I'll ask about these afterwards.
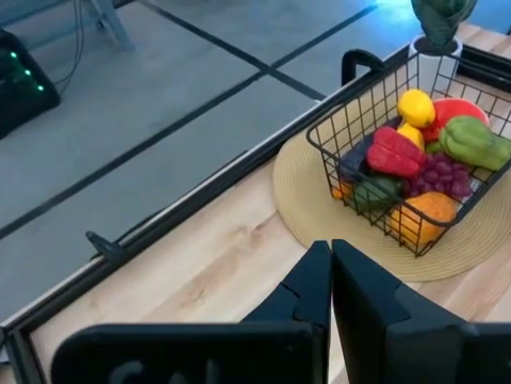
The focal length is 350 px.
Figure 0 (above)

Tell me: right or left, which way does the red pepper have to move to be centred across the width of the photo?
Left.
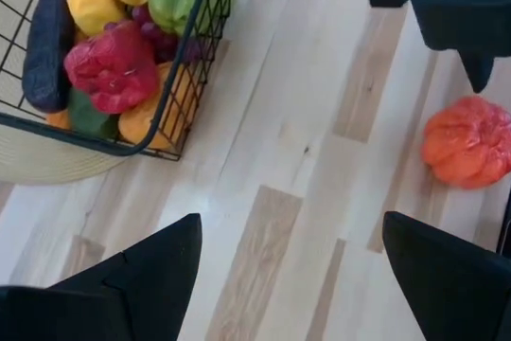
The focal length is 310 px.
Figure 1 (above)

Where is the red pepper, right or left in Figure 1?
Left.
